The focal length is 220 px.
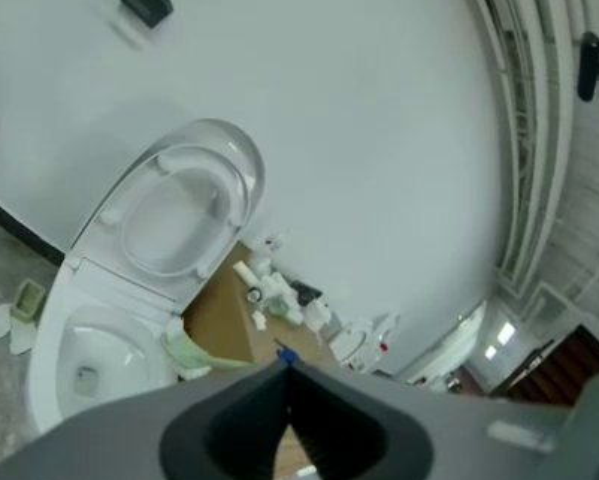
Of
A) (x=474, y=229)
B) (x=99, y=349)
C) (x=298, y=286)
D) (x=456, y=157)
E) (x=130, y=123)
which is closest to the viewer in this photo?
(x=99, y=349)

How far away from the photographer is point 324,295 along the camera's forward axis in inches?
55.08

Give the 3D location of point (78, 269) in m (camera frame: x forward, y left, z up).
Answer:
(0.425, 0.567, -0.069)

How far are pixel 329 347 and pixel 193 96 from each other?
3.867 feet

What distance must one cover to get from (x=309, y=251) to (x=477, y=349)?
552.6 cm

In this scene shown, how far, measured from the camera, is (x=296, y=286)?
1.022m

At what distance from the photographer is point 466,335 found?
3932mm

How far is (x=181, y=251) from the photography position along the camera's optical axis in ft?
2.092

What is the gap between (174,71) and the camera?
605mm

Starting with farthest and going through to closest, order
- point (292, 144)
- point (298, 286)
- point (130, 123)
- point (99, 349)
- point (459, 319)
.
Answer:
point (459, 319) > point (298, 286) > point (292, 144) > point (130, 123) > point (99, 349)

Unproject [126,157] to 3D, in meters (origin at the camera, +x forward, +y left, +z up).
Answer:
(0.668, 0.623, 0.311)

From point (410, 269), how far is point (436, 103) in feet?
3.903

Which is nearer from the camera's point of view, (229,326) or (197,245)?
(229,326)

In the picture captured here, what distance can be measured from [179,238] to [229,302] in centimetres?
24.8

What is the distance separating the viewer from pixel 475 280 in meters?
2.611

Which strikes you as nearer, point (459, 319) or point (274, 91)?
point (274, 91)

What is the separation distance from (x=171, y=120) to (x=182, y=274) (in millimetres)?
547

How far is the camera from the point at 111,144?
2.046 ft

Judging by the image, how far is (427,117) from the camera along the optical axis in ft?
3.534

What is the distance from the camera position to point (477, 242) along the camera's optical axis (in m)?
2.078

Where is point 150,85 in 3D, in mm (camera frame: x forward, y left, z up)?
(596, 497, 537)

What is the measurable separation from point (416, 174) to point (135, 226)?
137.9 centimetres

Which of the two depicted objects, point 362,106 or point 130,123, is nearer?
point 130,123
